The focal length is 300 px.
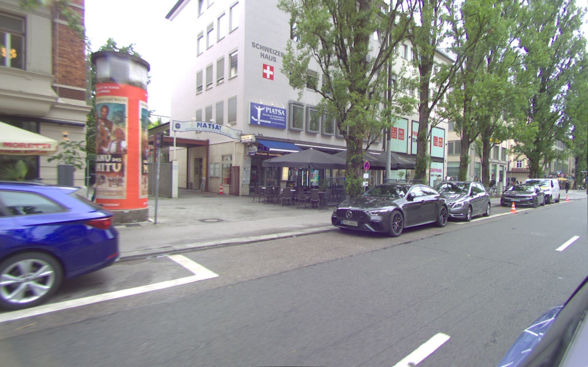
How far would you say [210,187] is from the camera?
23079 millimetres

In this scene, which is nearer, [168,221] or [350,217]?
[350,217]

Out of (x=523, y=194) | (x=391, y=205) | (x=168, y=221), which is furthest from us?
(x=523, y=194)

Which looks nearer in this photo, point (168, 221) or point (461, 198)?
point (168, 221)

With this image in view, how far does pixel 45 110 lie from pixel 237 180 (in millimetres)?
10329

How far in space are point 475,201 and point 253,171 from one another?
13.3 meters

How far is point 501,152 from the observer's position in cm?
5309

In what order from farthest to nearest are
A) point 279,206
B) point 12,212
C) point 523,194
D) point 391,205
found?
point 523,194
point 279,206
point 391,205
point 12,212

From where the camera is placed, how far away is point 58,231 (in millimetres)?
3691

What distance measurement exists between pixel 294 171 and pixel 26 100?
15.5 meters

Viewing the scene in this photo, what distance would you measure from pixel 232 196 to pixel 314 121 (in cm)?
918

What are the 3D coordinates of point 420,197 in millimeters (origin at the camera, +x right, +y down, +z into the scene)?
(3938, 499, 9147)

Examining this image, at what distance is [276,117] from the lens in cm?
2085

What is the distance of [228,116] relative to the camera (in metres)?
21.0

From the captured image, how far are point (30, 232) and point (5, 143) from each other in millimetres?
6136

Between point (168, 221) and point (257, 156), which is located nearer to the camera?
point (168, 221)

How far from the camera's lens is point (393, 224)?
317 inches

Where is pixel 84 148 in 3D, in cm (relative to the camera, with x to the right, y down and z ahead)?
(-624, -91, 921)

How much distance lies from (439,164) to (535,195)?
19.5m

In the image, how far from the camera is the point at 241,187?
1953cm

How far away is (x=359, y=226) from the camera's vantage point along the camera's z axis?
326 inches

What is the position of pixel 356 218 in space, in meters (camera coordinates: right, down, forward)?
(1.80, 1.01, 8.22)

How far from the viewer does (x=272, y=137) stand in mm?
19041
